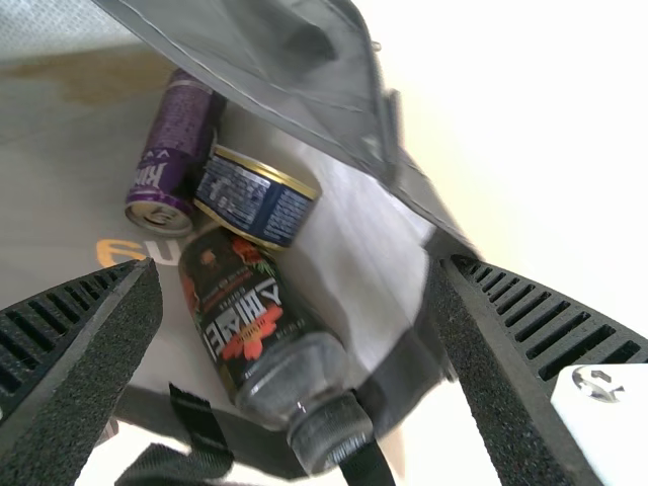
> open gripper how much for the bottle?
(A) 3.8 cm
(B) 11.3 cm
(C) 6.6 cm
C
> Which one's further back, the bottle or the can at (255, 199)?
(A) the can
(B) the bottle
A
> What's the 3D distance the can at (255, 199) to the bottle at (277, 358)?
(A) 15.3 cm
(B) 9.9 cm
B
